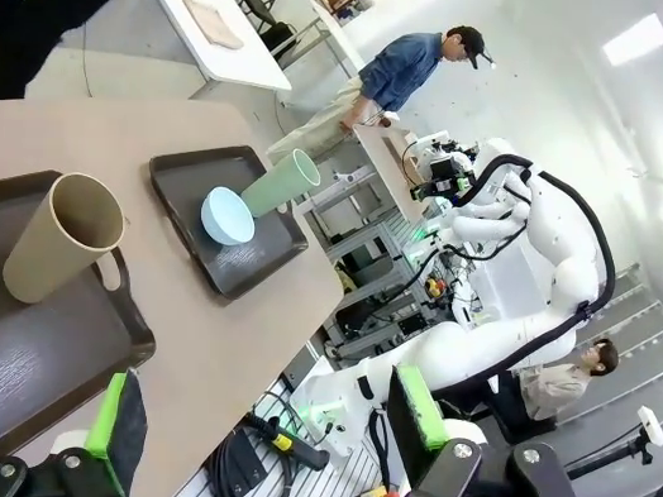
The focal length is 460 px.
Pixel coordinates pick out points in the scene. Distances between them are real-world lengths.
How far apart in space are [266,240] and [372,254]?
2.21 metres

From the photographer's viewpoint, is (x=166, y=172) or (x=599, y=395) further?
(x=599, y=395)

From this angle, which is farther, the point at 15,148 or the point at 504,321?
the point at 504,321

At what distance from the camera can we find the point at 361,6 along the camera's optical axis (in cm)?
321.6

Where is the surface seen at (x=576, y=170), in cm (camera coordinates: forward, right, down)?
(433.7, 258.8, -81.4)

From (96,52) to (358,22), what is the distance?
1.93 m

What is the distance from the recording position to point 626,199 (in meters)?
4.04

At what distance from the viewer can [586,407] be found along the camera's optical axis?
3.62 m

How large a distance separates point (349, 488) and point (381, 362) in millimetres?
343

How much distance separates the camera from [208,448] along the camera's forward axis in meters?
0.59

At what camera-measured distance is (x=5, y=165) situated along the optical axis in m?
0.50

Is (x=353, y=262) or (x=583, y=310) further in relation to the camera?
(x=353, y=262)

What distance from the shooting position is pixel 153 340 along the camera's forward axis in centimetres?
57.0

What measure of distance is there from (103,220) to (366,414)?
801mm

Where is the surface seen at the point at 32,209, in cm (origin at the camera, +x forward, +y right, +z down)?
(50.9, -38.8, -5.1)

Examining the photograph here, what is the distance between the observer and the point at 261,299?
2.856 ft

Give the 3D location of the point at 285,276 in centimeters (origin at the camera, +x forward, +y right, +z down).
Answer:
(98.4, -9.9, 6.0)

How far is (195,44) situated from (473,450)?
1319mm

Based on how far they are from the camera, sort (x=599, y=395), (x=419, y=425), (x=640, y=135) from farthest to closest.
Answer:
1. (x=599, y=395)
2. (x=640, y=135)
3. (x=419, y=425)

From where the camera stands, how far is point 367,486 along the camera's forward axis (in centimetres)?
111.0

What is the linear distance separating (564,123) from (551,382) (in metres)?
2.88

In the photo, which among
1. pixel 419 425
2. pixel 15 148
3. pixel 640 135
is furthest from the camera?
pixel 640 135

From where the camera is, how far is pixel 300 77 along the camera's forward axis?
11.564 ft
